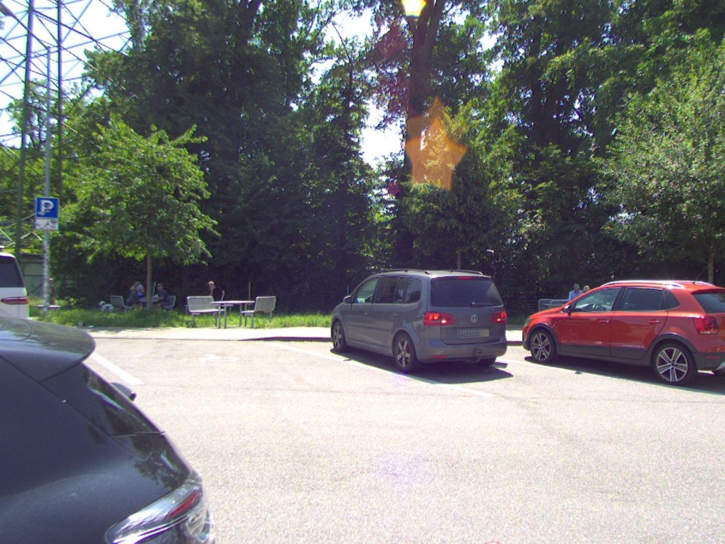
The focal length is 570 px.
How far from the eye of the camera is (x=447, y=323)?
8.71 meters

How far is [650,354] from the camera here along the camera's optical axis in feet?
27.5

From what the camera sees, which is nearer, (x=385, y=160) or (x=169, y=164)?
(x=169, y=164)

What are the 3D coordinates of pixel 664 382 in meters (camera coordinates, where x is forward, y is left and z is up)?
(8.03, -4.35, -1.53)

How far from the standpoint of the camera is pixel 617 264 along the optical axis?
22.8 m

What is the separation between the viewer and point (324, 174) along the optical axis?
2635cm

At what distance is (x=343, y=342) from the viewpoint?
37.2 feet

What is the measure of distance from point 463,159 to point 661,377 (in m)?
11.1

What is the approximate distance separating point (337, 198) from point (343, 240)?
2.31 m

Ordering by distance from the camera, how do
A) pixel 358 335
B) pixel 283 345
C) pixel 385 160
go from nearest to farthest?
pixel 358 335
pixel 283 345
pixel 385 160

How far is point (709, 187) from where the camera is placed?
1570cm

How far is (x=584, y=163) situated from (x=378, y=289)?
17.3m

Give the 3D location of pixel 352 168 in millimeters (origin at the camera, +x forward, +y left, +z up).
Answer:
(26427, 418, 4579)

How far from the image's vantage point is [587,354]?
938 centimetres

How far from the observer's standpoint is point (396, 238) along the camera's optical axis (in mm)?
27128

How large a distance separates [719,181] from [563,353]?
8957 millimetres

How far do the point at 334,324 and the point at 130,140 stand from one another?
10.2 meters

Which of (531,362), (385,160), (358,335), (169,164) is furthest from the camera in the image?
(385,160)

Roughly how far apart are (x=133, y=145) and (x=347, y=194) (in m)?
11.2

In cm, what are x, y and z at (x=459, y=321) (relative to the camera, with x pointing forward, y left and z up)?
(874, -150, -74)

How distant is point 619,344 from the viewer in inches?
346

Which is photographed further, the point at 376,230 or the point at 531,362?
the point at 376,230
